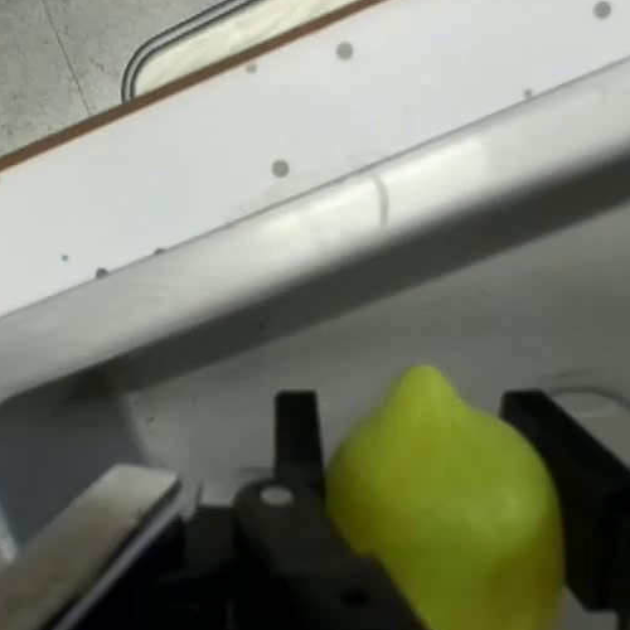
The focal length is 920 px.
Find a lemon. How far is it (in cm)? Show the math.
Position in the image: (440, 489)
Edges: (369, 416), (555, 623)
Apparent span = √((555 - 369)² + (623 - 416)²) = 278 px
True span ≈ 4.5 cm
Distance from the camera = focal length · true span / apparent span = 920 · 4.5 / 278 = 14.9 cm
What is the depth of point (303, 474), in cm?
13.1
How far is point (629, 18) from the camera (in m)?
0.141
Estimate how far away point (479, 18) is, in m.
0.144
